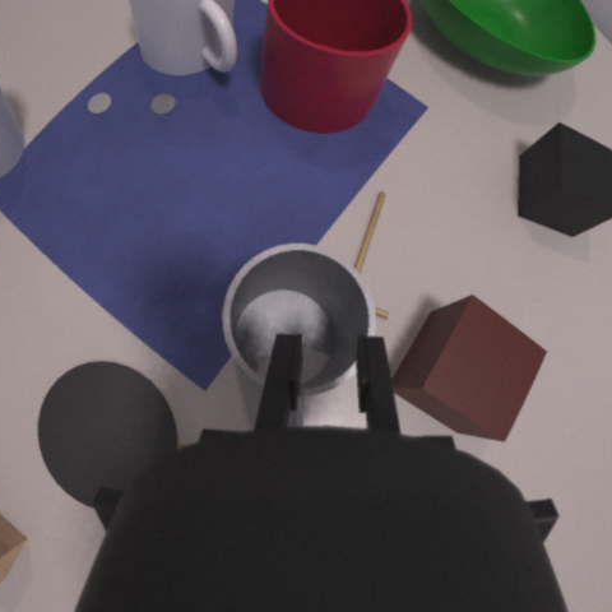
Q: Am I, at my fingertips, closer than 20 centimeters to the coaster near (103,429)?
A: Yes.
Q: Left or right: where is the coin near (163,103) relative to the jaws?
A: Left.
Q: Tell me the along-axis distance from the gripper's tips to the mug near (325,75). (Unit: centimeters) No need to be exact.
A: Approx. 14 centimeters.
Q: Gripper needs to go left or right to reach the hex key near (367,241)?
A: Right.
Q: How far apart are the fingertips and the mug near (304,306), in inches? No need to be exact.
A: Approx. 5 inches.
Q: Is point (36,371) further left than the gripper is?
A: Yes.
